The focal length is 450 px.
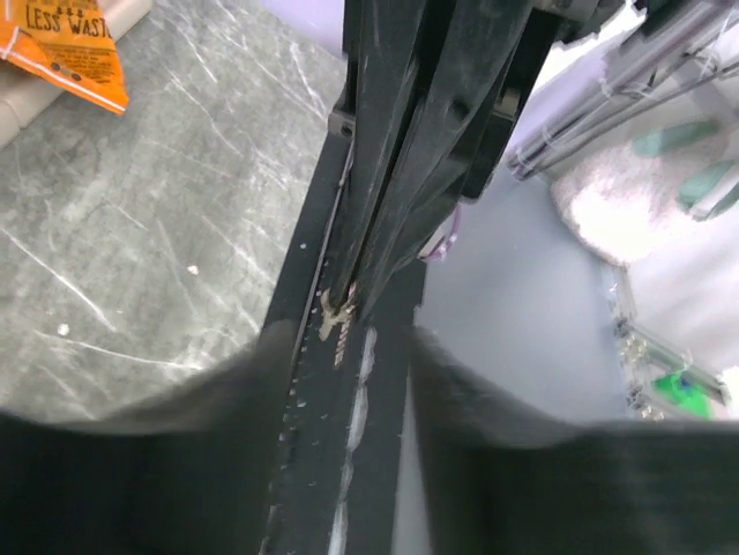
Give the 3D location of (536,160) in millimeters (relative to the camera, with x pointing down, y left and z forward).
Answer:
(-202, -283, 756)

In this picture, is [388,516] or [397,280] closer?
[388,516]

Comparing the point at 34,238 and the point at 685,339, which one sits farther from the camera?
the point at 685,339

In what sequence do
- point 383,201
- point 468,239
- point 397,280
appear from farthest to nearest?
point 468,239
point 397,280
point 383,201

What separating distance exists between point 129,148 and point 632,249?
778mm

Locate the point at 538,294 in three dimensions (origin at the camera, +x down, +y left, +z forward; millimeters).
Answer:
(20, -247, 653)

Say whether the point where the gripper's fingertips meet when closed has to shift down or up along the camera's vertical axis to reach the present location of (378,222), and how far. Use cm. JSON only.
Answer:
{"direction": "up", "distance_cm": 3.8}

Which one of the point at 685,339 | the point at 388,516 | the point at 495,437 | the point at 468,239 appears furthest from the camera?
the point at 685,339

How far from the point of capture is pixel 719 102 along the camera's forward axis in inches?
25.04

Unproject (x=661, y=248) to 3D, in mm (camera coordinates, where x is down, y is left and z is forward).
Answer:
(-57, -514, 786)

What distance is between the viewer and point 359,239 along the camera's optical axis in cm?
15.6

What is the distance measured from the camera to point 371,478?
38.7cm

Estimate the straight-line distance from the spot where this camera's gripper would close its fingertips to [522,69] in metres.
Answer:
0.117

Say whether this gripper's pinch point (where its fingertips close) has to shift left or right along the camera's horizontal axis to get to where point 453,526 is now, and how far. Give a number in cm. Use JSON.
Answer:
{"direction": "right", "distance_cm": 2.0}

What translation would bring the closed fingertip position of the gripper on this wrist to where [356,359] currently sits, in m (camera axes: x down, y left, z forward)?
(0.057, 0.005, 0.284)

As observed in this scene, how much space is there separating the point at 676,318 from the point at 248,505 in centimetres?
135.7

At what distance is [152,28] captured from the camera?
1.612 ft

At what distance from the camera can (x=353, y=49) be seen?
0.166 m

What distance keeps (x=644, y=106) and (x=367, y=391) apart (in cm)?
58.1

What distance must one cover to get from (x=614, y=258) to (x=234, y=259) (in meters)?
0.687

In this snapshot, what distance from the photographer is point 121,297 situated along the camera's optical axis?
13.72 inches

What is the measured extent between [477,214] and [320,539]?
0.474m

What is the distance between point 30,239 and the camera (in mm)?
332

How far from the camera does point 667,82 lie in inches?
24.81

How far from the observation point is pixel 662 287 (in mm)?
1067

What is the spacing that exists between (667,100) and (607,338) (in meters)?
0.359

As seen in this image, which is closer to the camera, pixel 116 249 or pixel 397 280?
pixel 116 249
